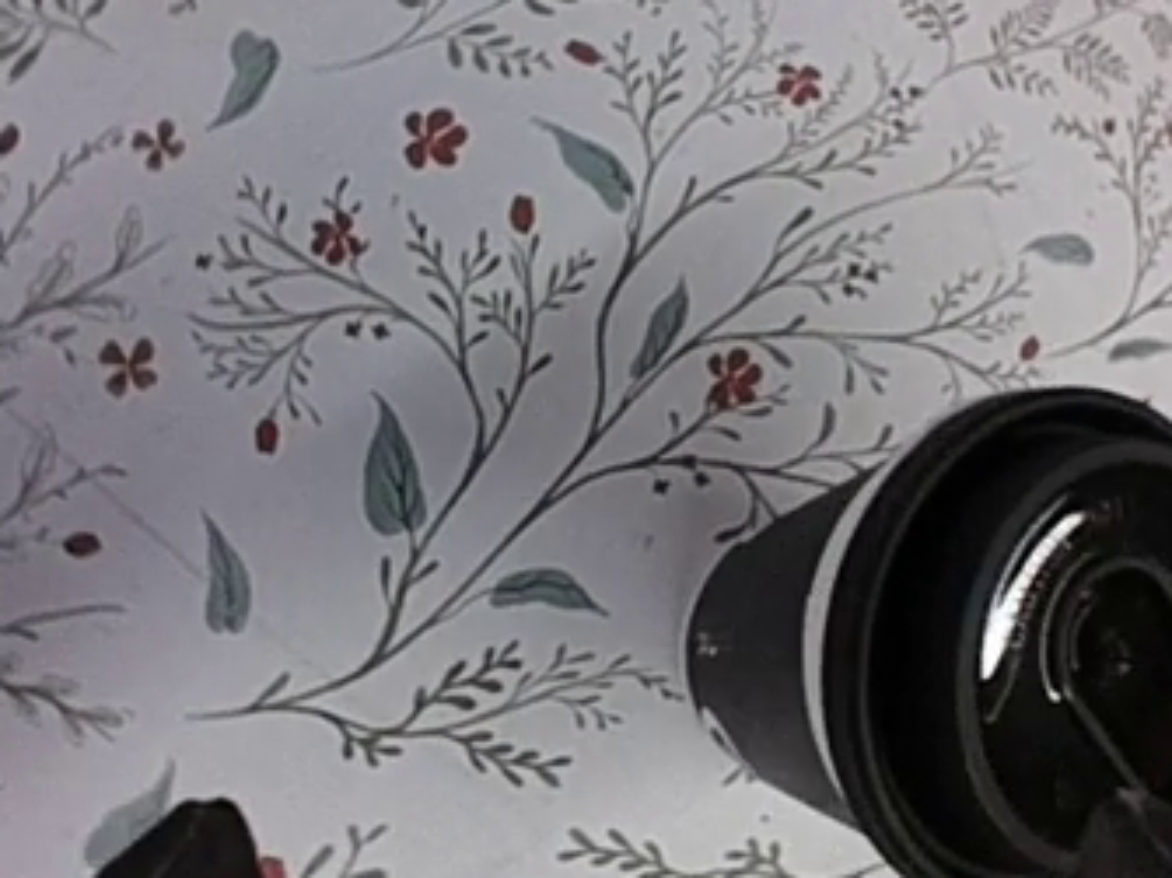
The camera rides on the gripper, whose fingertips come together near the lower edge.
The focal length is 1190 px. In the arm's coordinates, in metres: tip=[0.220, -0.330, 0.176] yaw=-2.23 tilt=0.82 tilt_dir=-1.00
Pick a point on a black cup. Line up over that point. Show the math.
Black cup: pixel (1019, 627)
Spot straight below the gripper: (411, 733)
Gap right in the image ≈ 0.068 m
Gap up in the image ≈ 0.021 m
Image right, in the arm's axes = (cos(yaw), sin(yaw)) = (cos(-2.23), sin(-2.23)) = (-0.612, -0.790)
Image up, in the arm's axes = (-sin(yaw), cos(yaw)) = (0.790, -0.612)
Move = gap right × image right + gap up × image up = 0.068 × (-0.612, -0.790) + 0.021 × (0.790, -0.612) = (-0.025, -0.067) m
New position = tip + move = (0.220, -0.330) + (-0.025, -0.067) = (0.195, -0.397) m
Distance to move = √((-0.025)² + (-0.067)²) = 0.072 m
Lined up to begin with (within 0.02 m)? 0.072 ≥ 0.02, so no
